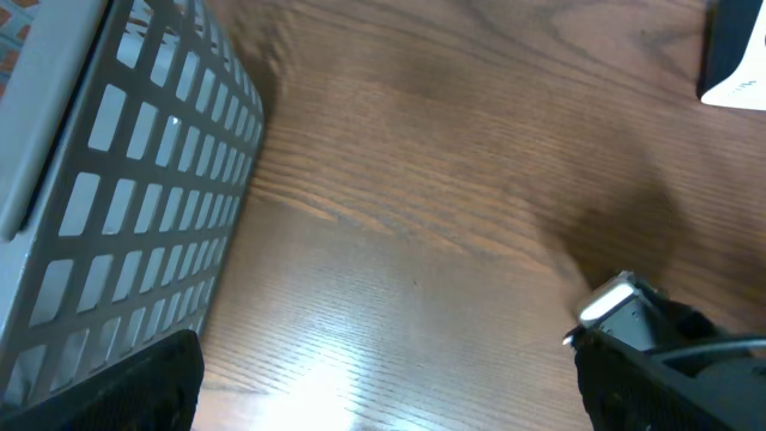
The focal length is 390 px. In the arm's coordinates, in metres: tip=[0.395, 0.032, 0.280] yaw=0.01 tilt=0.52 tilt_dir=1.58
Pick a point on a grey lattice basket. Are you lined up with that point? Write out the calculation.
Grey lattice basket: pixel (132, 111)
Going straight down, the gripper lands at: (383, 269)
Gap right in the image ≈ -0.112 m
Gap up in the image ≈ 0.084 m
Image right, in the arm's axes = (cos(yaw), sin(yaw)) = (cos(0.01), sin(0.01)) = (1.000, 0.010)
Image up, in the arm's axes = (-sin(yaw), cos(yaw)) = (-0.010, 1.000)
Move = gap right × image right + gap up × image up = -0.112 × (1.000, 0.010) + 0.084 × (-0.010, 1.000) = (-0.113, 0.083) m
Target = tip + move = (0.395, 0.032) + (-0.113, 0.083) = (0.282, 0.115) m
Distance to move = √((-0.113)² + 0.083²) = 0.140 m
Lined up (within 0.02 m)? 0.140 ≥ 0.02, so no
